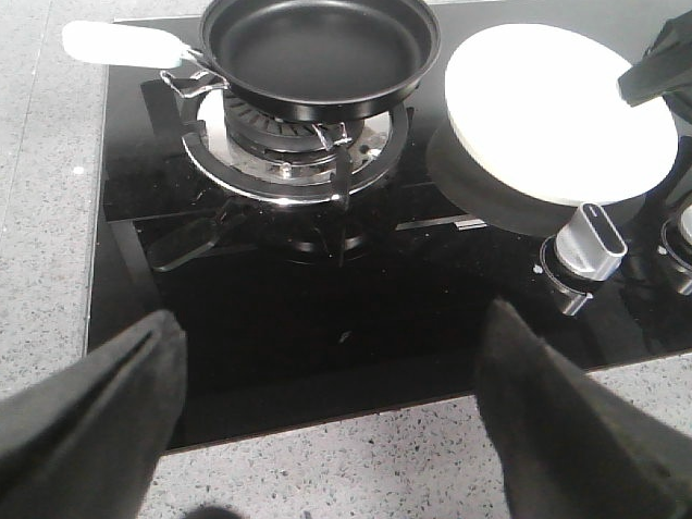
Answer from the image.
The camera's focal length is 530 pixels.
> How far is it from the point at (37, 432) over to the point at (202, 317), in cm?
approx. 26.2cm
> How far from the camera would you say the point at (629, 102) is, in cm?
approx. 42.6cm
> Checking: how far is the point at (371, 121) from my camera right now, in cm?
approx. 42.4cm
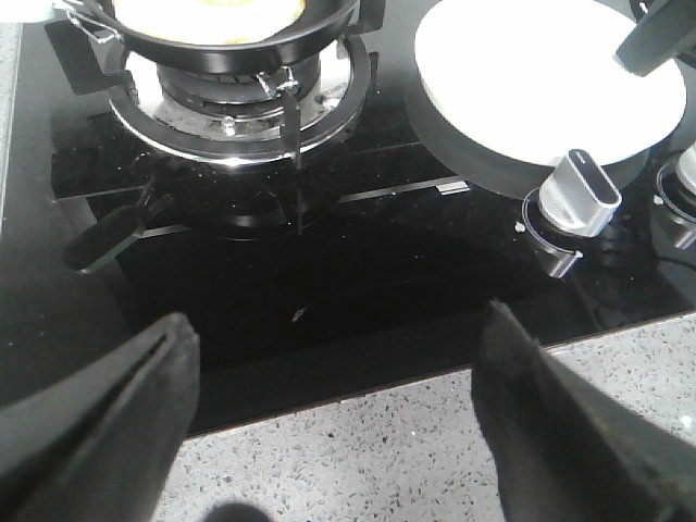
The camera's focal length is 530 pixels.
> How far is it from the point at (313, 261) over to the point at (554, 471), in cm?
approx. 21.7cm
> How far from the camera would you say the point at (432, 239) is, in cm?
approx. 30.4cm
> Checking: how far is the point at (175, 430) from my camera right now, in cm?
approx. 10.0cm
